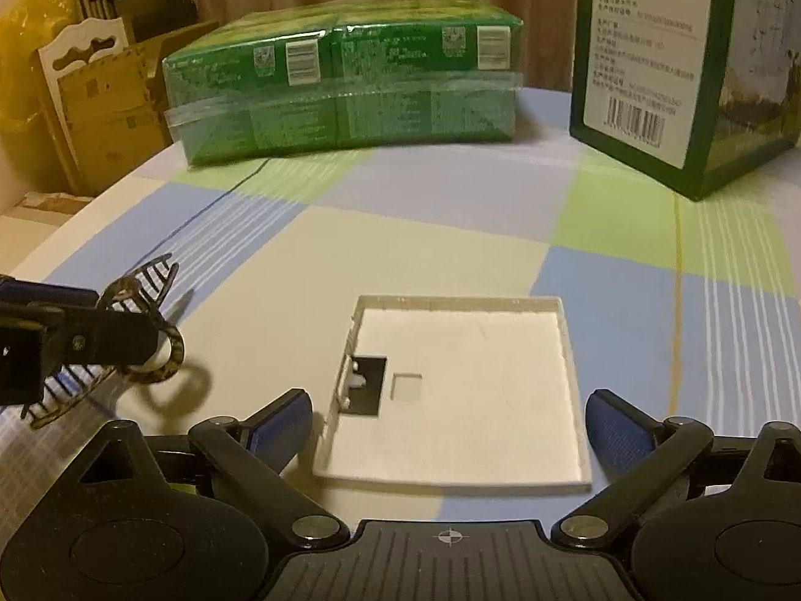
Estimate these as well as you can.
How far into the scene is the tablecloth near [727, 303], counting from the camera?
around 200 mm

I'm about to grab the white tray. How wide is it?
around 90 mm

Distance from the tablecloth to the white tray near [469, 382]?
around 137 mm

